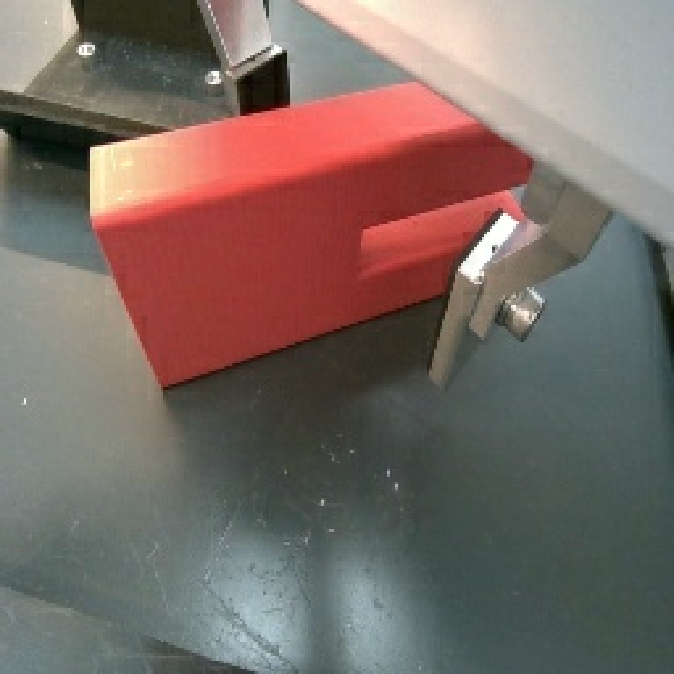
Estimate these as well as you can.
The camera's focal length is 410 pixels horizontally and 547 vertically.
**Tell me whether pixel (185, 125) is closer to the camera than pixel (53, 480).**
No.

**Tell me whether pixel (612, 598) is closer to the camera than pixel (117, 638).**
No.

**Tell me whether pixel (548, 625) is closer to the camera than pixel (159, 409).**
Yes.

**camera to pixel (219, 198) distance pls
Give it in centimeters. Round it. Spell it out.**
Eleven centimetres.

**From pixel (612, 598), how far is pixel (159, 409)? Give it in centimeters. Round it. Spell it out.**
Sixteen centimetres.

